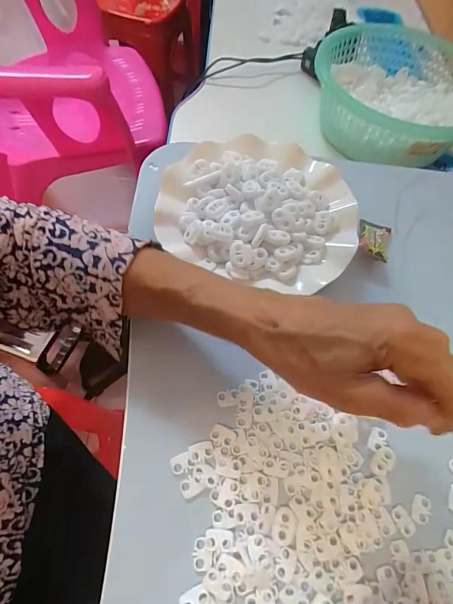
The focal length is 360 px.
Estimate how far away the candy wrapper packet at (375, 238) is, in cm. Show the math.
Edges: (360, 220), (386, 262)
Actual size ≈ 4.8 cm
Size in pixels = √((386 - 360)² + (262 - 220)²) = 49 px
Distance = focal length × actual size / size in pixels = 360 × 4.8 / 49 = 35.3 cm
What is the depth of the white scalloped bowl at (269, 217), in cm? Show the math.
Edges: (154, 213), (357, 213)
Actual size ≈ 19.3 cm
Size in pixels = 357 - 154 = 203 px
Distance = focal length × actual size / size in pixels = 360 × 19.3 / 203 = 34.2 cm
